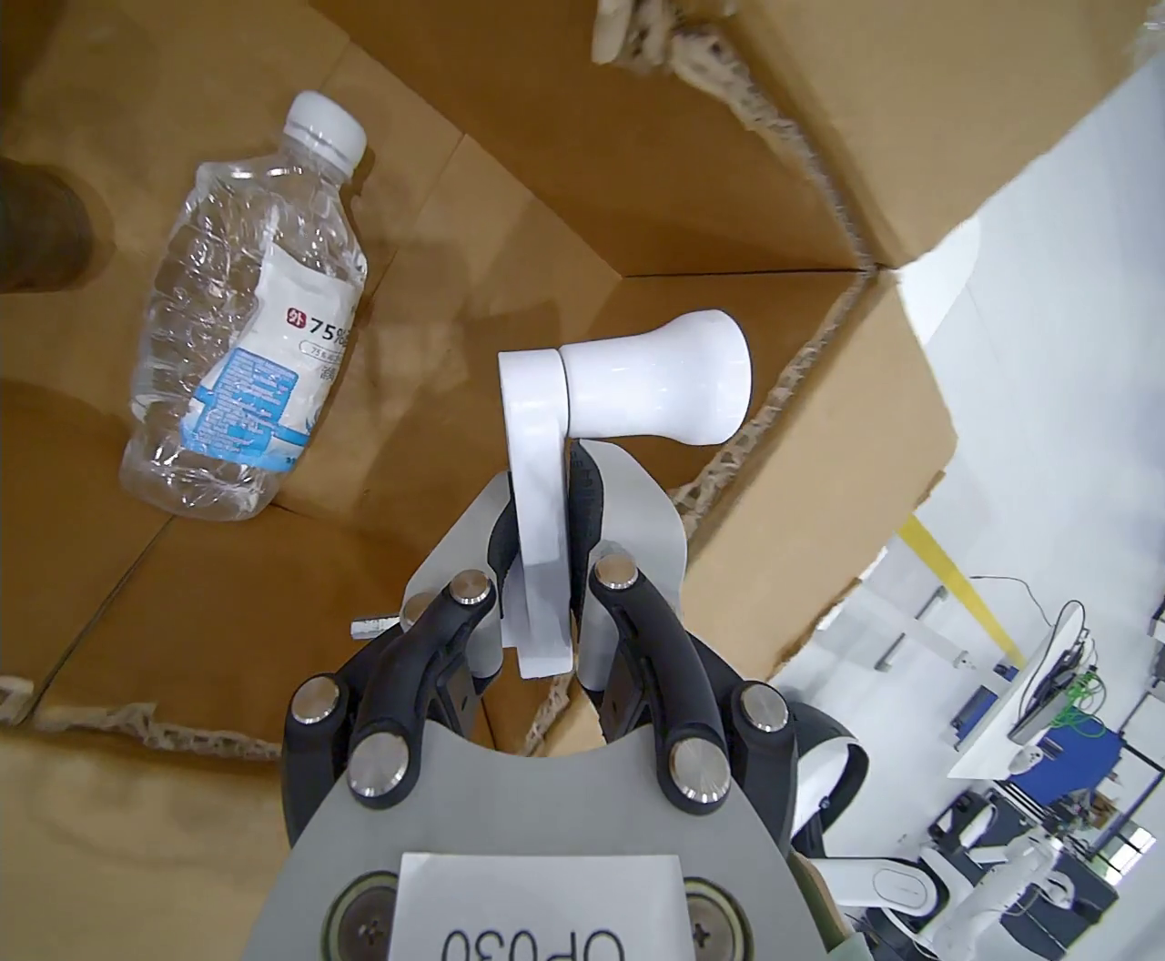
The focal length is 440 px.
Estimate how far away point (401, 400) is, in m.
0.245
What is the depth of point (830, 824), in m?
1.681
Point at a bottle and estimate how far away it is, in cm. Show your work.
Location: (243, 318)
Edge pixels: (182, 517), (323, 96)
Span in the image = sqrt((323 - 182)**2 + (517 - 96)**2) = 444 px
Physical span ~ 18.7 cm
Depth = focal length * physical span / span in the image = 440 * 18.7 / 444 = 18.5 cm
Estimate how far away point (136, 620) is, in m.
0.138
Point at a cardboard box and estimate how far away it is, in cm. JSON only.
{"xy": [683, 137], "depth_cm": 12.6}
